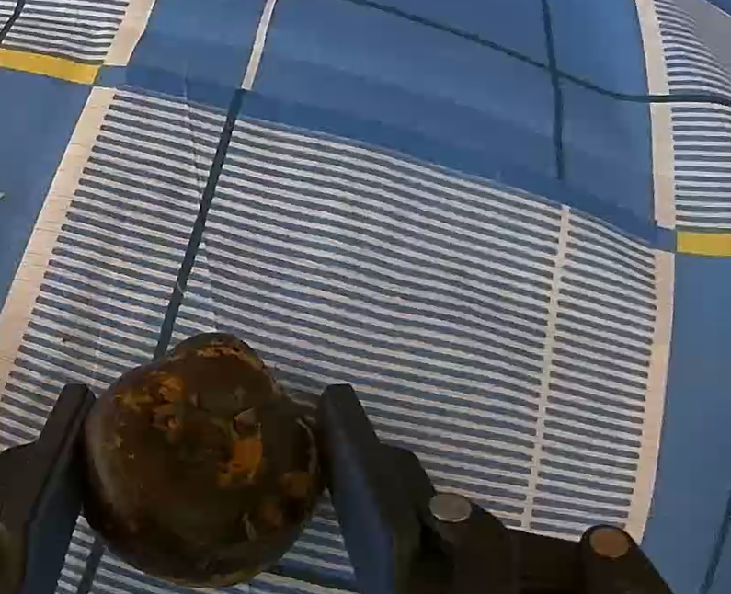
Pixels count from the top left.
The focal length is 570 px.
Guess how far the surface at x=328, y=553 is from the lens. Approx. 11.6 cm
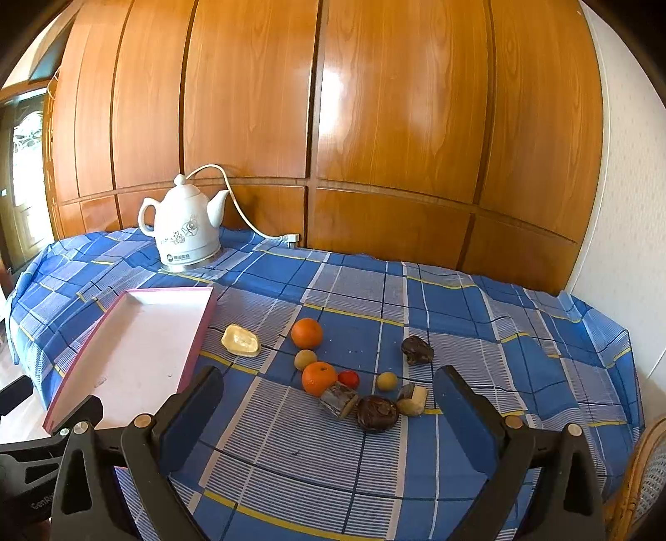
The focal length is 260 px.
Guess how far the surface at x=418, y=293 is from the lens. Approx. 46.6 cm
